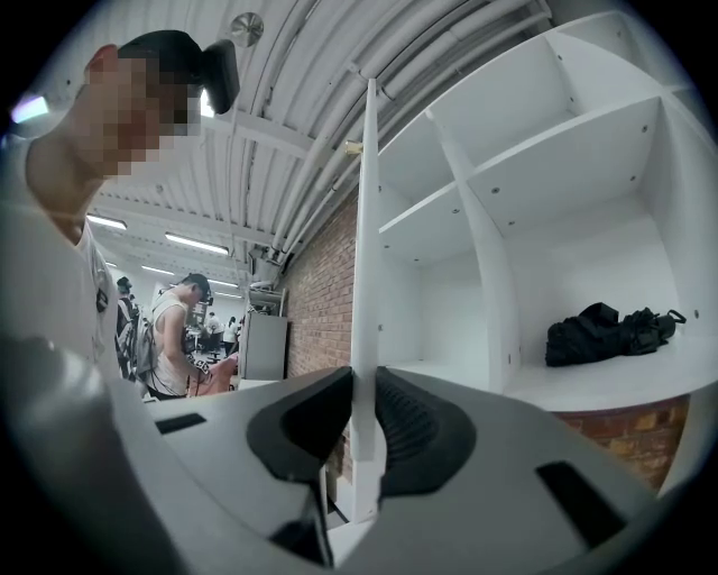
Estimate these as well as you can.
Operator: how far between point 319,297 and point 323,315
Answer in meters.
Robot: About 0.222 m.
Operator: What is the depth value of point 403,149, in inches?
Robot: About 17.9 in from the camera.
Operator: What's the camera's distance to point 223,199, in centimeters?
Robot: Its depth is about 185.5 cm.
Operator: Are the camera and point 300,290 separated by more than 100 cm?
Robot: yes
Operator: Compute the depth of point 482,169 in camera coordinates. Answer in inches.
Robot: That's 7.9 in.
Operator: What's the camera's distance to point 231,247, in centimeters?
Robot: About 274.7 cm from the camera.
